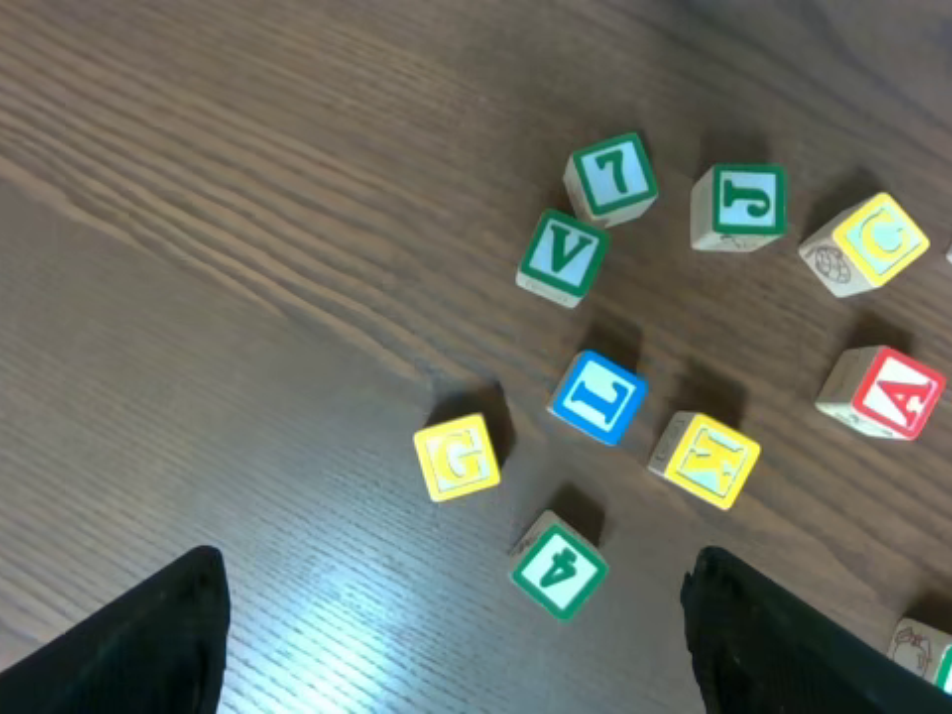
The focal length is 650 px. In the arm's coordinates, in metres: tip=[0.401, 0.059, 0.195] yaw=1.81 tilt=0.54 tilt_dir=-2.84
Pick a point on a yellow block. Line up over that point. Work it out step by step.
Yellow block: at (453, 445)
Where the gripper would land: (462, 475)
Offset right in the picture ≈ -0.003 m
Offset up in the picture ≈ 0.012 m
Picture right, in the arm's axes = (cos(yaw), sin(yaw)) = (cos(1.81), sin(1.81)) = (-0.237, 0.972)
Picture up, in the arm's axes = (-sin(yaw), cos(yaw)) = (-0.972, -0.237)
Move = offset right · picture right + offset up · picture up = -0.003 · (-0.237, 0.972) + 0.012 · (-0.972, -0.237) = (-0.011, -0.006) m
Target = tip + move = (0.401, 0.059) + (-0.011, -0.006) = (0.390, 0.053) m
Distance to move = √((-0.011)² + (-0.006)²) = 0.013 m
Already lined up (within 0.02 m)? 0.013 < 0.02, so yes
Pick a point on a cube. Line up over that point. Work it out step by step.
Cube: at (871, 240)
Where the gripper would land: (462, 475)
Offset right in the picture ≈ 0.168 m
Offset up in the picture ≈ 0.097 m
Picture right, in the arm's axes = (cos(yaw), sin(yaw)) = (cos(1.81), sin(1.81)) = (-0.237, 0.972)
Picture up, in the arm's axes = (-sin(yaw), cos(yaw)) = (-0.972, -0.237)
Move = offset right · picture right + offset up · picture up = 0.168 · (-0.237, 0.972) + 0.097 · (-0.972, -0.237) = (-0.134, 0.140) m
Target = tip + move = (0.401, 0.059) + (-0.134, 0.140) = (0.267, 0.199) m
Distance to move = √((-0.134)² + 0.140²) = 0.194 m
Already lined up (within 0.02 m)? 0.194 ≥ 0.02, so no
